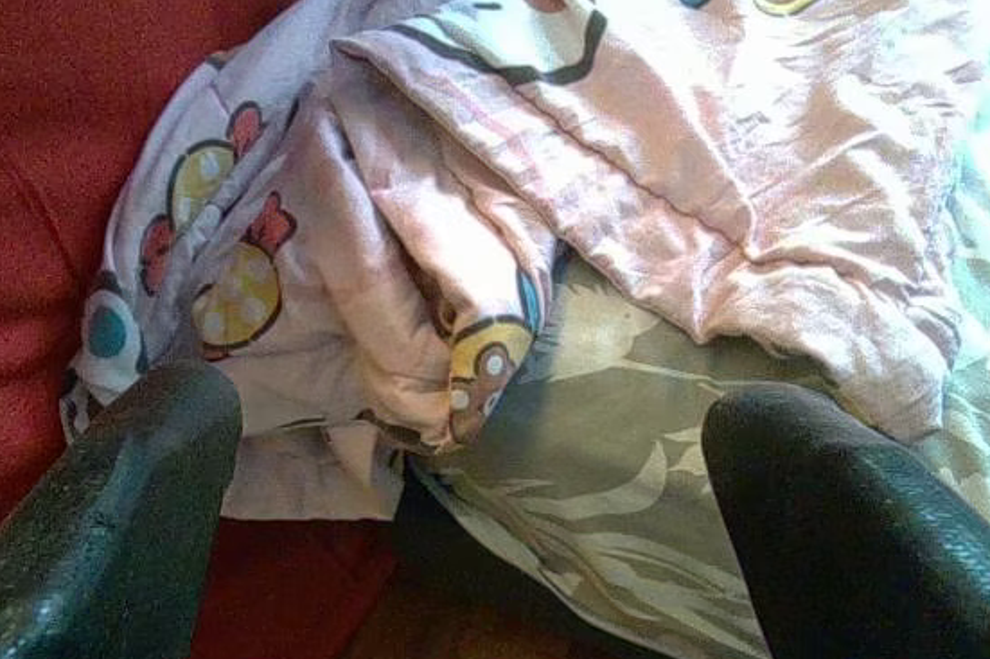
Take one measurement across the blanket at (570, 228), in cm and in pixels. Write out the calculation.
Physical span ≈ 40.4 cm
Opposite edges: (110, 228), (940, 228)
Span in the image = 940 − 110 = 830 px
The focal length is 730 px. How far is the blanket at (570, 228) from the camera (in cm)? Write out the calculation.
Depth = focal length × physical span ÷ span in the image = 730 × 40.4 ÷ 830 = 35.5 cm
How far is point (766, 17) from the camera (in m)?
0.408
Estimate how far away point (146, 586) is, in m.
0.070
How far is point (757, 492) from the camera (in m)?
0.088
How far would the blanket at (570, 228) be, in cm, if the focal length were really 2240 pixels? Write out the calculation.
Depth = focal length × physical span ÷ span in the image = 2240 × 40.4 ÷ 830 = 109.0 cm
